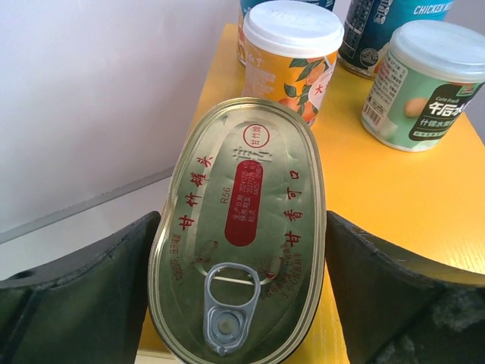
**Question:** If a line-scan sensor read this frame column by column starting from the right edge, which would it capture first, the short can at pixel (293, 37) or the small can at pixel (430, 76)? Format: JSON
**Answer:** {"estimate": "the small can"}

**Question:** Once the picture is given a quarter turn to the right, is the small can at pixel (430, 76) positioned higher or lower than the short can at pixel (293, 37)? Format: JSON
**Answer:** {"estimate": "lower"}

